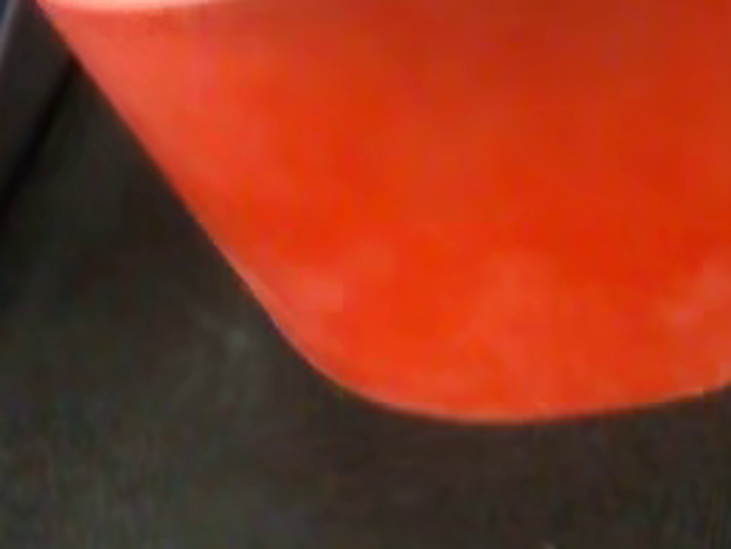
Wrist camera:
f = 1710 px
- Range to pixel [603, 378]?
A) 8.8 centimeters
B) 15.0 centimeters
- B
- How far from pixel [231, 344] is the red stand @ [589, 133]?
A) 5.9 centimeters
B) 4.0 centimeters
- A
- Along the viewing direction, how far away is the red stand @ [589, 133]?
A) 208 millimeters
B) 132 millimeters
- B
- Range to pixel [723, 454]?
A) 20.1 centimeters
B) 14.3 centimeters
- B
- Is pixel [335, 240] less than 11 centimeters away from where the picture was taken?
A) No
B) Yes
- A
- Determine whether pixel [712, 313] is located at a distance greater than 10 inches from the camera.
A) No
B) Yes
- A
